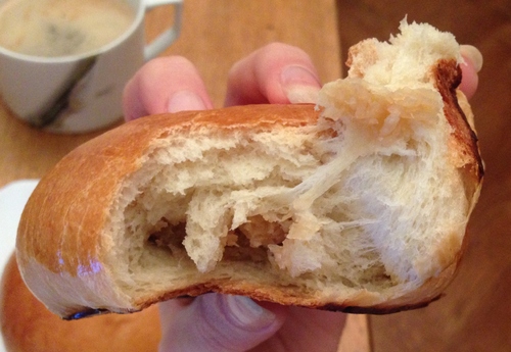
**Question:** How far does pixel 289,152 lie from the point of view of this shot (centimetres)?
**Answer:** 18.3 cm

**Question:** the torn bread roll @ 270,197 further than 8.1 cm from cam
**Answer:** yes

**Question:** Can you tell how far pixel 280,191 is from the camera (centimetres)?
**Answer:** 18.4 cm

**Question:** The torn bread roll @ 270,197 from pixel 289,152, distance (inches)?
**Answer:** 0.5 in

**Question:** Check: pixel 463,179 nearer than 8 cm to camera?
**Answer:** no

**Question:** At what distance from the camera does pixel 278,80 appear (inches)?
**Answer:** 10.4 in

